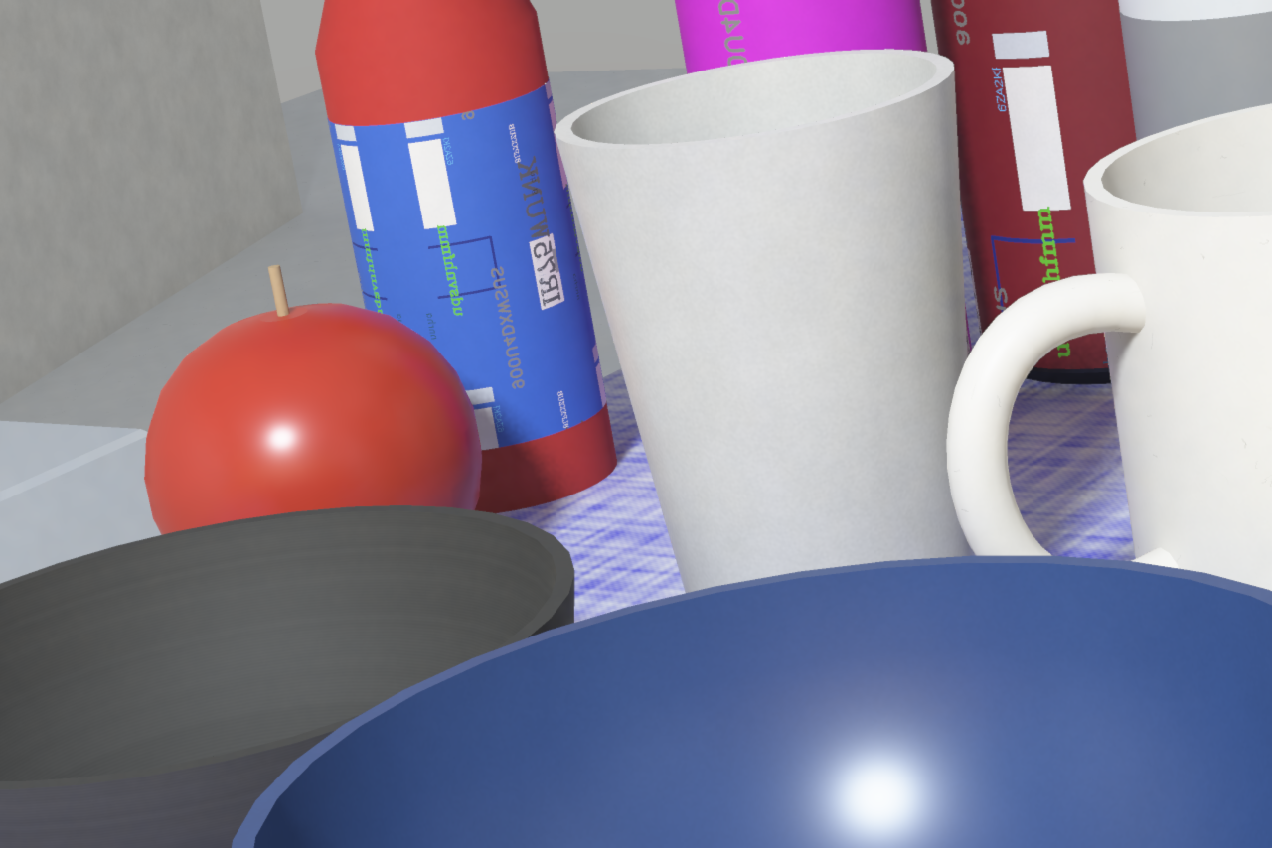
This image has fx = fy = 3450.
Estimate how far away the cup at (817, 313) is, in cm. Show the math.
Real span ≈ 6.2 cm
Opposite edges: (613, 340), (964, 295)
Span in pixels = √((964 - 613)² + (340 - 295)²) = 354 px
Depth = focal length × real span / span in pixels = 3450 × 6.2 / 354 = 60.4 cm
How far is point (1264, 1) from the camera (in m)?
0.664
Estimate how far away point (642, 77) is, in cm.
643.0
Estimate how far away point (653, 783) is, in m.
0.500
